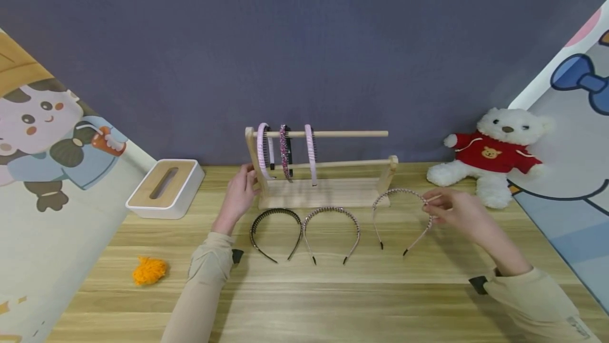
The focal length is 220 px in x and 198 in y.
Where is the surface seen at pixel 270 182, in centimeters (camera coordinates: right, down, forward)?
(-8.9, 3.5, 63.1)

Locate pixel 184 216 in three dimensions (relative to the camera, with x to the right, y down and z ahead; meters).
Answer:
(-0.301, 0.127, 0.568)

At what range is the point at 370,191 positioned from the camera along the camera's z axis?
59.4cm

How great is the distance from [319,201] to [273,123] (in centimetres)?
24.5

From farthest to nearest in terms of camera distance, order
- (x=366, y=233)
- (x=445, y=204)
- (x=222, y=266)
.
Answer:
(x=366, y=233), (x=445, y=204), (x=222, y=266)

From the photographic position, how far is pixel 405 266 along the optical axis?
18.24 inches

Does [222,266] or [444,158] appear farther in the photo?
[444,158]

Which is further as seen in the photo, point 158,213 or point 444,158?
point 444,158

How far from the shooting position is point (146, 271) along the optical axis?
439 millimetres

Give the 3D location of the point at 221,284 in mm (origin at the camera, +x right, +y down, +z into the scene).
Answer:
(-140, 218, 387)

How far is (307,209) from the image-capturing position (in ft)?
1.834

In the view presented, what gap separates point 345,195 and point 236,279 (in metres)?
0.329

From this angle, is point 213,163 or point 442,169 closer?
point 442,169

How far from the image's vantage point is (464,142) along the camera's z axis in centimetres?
59.3

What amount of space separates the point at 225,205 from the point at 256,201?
15.5 cm

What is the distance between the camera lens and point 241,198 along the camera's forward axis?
0.437 metres

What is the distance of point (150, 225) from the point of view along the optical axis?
21.60 inches

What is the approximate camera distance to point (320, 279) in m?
0.451

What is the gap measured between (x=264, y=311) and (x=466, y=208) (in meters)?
0.408

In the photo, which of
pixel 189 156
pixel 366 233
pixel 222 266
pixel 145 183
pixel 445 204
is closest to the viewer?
pixel 222 266

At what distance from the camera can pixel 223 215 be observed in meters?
0.413

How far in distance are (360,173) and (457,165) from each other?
0.815 ft

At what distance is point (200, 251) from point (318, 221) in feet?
0.872
